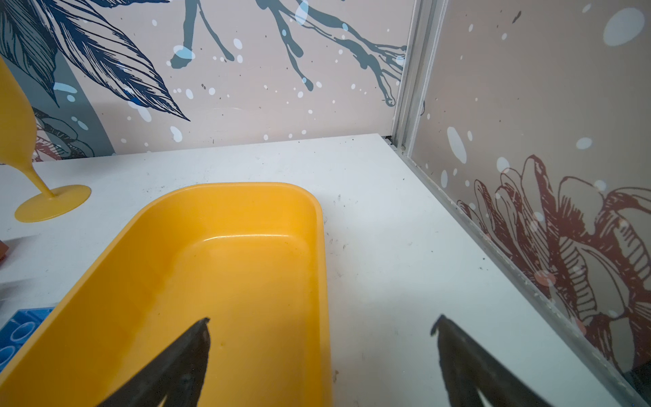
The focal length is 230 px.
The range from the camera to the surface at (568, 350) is 18 cm.
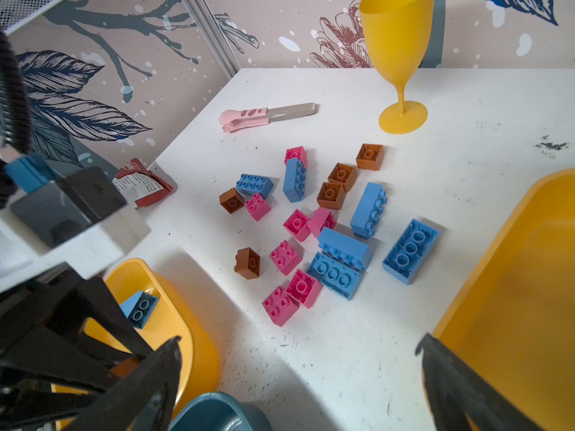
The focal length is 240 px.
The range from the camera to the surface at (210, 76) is 79 cm.
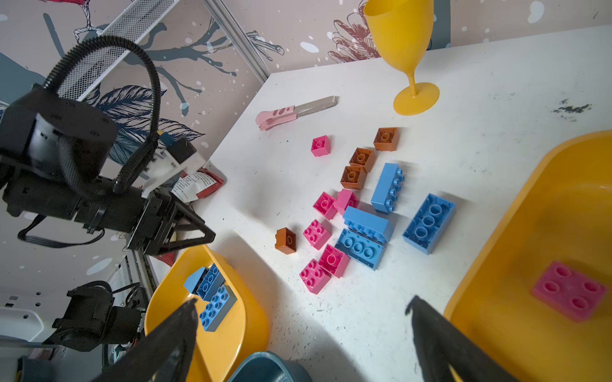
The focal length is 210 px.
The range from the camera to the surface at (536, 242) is 22 cm.
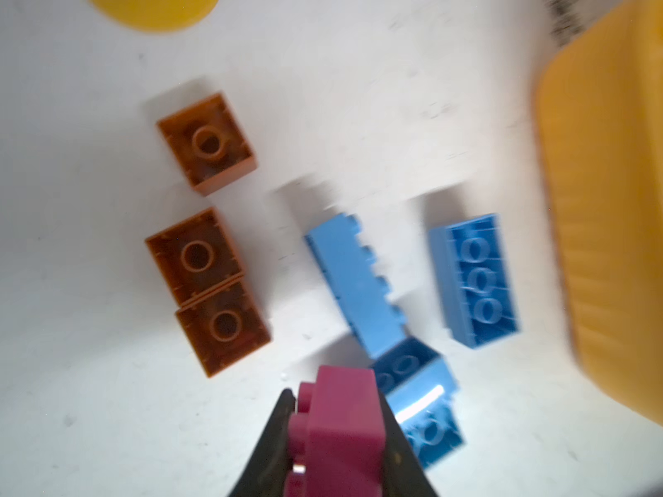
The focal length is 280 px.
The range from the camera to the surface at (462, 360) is 17 cm.
